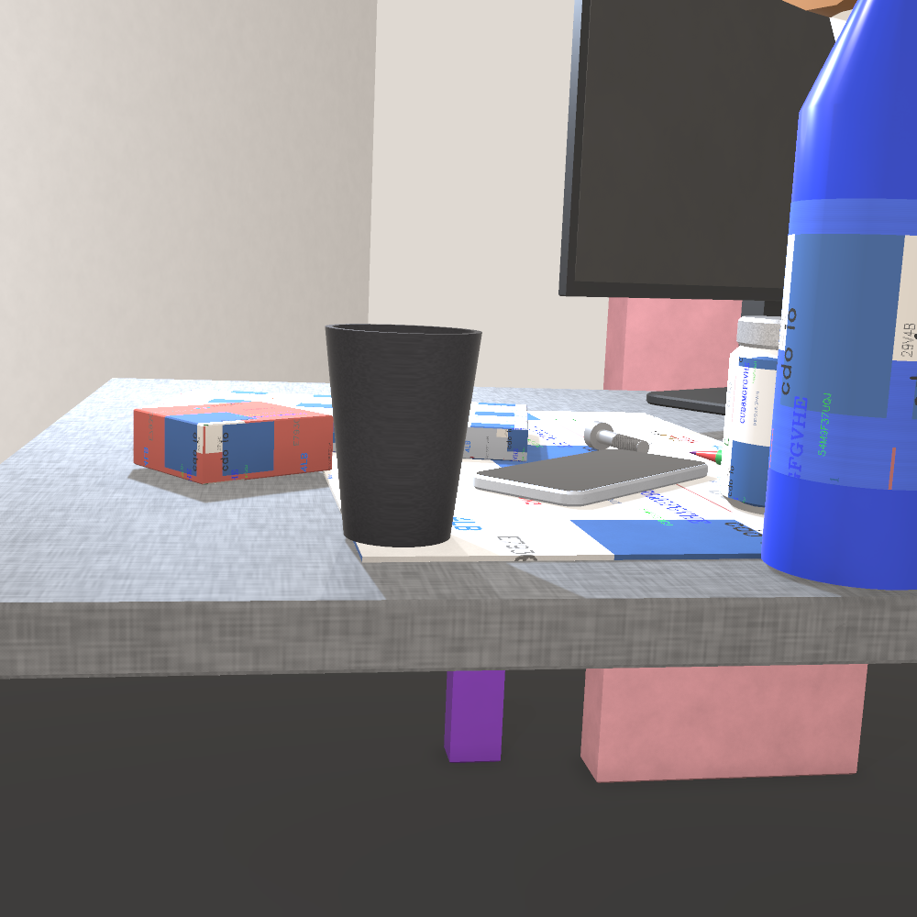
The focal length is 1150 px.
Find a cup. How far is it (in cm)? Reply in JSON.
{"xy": [400, 427], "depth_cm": 47.4}
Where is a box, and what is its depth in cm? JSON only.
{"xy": [232, 441], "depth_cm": 61.3}
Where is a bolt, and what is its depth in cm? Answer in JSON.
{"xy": [607, 438], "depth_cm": 76.4}
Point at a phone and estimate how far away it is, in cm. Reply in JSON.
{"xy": [589, 477], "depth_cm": 62.8}
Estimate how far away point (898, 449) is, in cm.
44.4
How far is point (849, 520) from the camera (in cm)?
45.2
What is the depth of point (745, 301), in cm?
109.8
